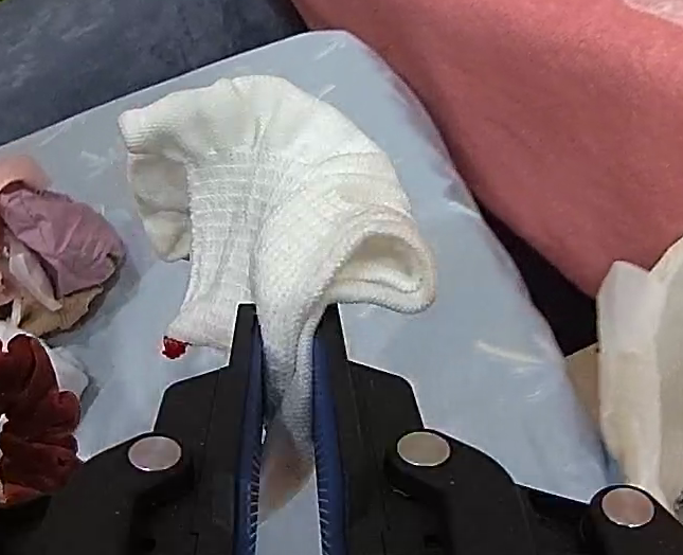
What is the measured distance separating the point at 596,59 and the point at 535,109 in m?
0.08

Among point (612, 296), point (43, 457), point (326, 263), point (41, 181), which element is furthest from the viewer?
point (41, 181)

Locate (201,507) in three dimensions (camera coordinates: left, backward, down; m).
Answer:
(0.017, -0.078, 0.029)

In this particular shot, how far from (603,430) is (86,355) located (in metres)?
0.28

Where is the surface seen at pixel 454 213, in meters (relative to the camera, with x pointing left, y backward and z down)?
(-0.065, -0.370, -0.035)

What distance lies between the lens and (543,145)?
19.06 inches

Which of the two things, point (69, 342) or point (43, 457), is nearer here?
point (43, 457)

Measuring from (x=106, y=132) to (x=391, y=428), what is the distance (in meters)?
0.50

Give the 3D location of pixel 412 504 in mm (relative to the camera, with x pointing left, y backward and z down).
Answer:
(-9, -80, 29)

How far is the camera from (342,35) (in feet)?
1.76

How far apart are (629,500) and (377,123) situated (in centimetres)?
39.0

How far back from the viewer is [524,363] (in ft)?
0.97

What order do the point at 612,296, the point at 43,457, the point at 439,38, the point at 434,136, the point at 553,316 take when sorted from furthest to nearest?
the point at 553,316, the point at 439,38, the point at 434,136, the point at 612,296, the point at 43,457

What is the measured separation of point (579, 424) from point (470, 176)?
14.10 inches

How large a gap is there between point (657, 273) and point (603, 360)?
0.05 m

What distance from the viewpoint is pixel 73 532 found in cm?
6.6

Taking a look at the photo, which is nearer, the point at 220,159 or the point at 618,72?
the point at 220,159

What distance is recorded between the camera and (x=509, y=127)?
1.669 feet

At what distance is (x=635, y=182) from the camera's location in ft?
1.36

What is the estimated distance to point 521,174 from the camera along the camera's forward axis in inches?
20.73

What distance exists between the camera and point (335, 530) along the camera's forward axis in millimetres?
77

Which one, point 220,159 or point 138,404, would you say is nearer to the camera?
point 220,159

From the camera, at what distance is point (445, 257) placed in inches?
13.80
